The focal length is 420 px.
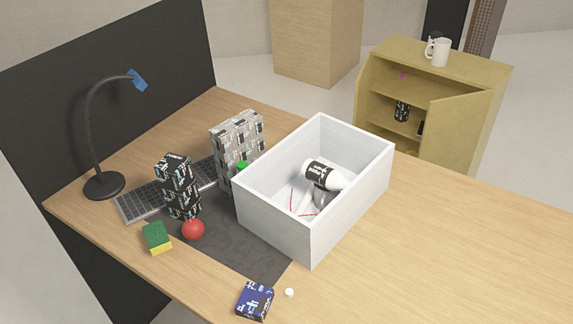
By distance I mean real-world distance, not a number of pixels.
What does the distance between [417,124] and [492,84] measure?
21.05 inches

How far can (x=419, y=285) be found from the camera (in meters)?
1.017

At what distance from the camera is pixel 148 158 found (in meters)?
1.424

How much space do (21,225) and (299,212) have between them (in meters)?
2.081

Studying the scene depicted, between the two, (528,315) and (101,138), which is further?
(101,138)

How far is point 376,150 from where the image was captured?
1201 mm

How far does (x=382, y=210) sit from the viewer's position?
120.2cm

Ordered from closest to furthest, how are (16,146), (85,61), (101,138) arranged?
1. (16,146)
2. (85,61)
3. (101,138)

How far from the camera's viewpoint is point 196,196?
46.80 inches

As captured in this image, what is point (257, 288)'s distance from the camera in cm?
99.6

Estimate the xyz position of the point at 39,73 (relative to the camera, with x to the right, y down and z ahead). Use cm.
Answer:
(-67.5, -24.1, 114.5)

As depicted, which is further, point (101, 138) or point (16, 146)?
point (101, 138)

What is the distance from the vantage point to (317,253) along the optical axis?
104.1 cm

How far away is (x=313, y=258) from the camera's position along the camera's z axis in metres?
1.035

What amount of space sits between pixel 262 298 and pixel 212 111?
853 millimetres

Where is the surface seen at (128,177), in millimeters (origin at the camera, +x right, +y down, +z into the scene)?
(-510, 51, 1354)

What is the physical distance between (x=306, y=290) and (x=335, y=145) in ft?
1.557

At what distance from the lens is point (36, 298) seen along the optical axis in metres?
2.105

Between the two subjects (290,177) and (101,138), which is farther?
(101,138)

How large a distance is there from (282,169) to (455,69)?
1178 millimetres

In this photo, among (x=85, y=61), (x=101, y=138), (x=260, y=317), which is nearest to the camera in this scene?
(x=260, y=317)

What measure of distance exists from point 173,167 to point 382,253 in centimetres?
58.6

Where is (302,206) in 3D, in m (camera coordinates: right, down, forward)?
(0.045, 0.125, 1.186)
